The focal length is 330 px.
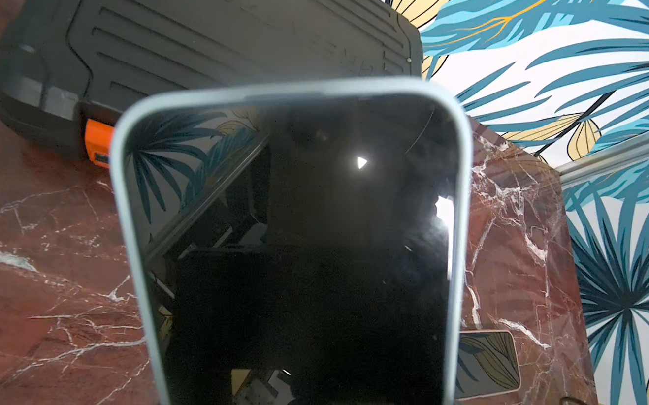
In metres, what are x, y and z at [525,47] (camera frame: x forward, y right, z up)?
(0.519, 0.292, 0.210)

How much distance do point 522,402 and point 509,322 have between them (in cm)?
10.1

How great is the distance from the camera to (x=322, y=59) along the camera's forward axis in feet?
1.107

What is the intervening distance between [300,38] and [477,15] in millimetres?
288

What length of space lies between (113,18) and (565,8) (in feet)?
1.732

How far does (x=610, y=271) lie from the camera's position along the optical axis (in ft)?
2.176

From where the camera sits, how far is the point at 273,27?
1.035 feet

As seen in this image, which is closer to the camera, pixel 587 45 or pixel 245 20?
pixel 245 20

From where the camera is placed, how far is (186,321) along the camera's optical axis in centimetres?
7.6

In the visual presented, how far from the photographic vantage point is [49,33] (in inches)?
8.20

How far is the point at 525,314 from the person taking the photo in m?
0.526

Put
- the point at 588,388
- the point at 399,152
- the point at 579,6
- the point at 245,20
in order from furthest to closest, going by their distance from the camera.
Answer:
the point at 588,388, the point at 579,6, the point at 245,20, the point at 399,152

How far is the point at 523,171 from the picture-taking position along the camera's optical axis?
2.157 ft

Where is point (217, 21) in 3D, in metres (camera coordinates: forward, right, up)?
(0.284, -0.091, 0.142)

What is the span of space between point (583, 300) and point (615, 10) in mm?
496

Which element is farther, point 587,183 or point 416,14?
point 587,183

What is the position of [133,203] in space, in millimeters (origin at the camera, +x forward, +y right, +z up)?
(70, -42, 0)

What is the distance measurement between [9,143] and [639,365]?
90.9 centimetres

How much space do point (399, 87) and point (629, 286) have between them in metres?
0.801

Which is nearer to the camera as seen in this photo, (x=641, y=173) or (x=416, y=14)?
(x=416, y=14)

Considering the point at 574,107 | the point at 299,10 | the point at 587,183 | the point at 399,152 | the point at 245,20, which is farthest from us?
the point at 587,183

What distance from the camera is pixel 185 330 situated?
7.6 cm

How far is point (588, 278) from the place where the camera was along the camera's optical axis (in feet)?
2.264
